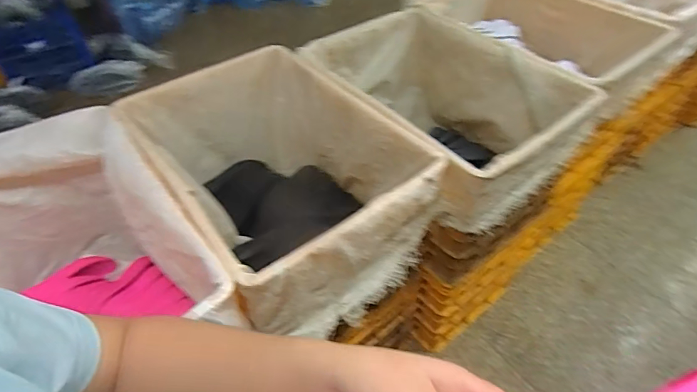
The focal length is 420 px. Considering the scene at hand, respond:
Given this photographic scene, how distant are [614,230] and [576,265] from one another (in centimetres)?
22.4

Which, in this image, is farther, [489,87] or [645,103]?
[645,103]

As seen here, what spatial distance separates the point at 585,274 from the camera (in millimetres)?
1668

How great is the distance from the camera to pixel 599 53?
141.3cm

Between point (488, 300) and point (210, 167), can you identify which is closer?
point (210, 167)

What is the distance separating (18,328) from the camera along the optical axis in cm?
25.3

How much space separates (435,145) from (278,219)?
19.51 inches

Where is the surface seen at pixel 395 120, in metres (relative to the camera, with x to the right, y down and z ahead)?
(0.103, -0.167, 0.927)

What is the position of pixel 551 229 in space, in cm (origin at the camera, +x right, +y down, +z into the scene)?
(75.5, 12.6, 156.8)

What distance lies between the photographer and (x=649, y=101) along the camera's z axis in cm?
159.3

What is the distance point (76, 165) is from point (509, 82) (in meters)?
1.089

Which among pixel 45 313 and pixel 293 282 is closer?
pixel 45 313

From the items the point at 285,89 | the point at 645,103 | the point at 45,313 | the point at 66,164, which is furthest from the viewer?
the point at 645,103

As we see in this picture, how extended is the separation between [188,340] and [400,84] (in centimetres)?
126.1

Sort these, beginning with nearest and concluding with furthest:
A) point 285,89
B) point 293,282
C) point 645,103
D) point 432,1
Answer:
1. point 293,282
2. point 285,89
3. point 432,1
4. point 645,103

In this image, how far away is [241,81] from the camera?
117.4cm

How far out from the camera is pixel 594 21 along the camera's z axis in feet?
4.524

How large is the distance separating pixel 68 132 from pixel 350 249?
68.0 cm

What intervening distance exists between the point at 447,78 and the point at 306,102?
1.484ft

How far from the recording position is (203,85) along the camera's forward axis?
3.826ft

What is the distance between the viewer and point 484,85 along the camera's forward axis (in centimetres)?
120.9

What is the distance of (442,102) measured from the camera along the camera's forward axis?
53.46 inches

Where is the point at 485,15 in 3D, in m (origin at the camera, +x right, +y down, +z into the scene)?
(0.506, -0.666, 1.545)
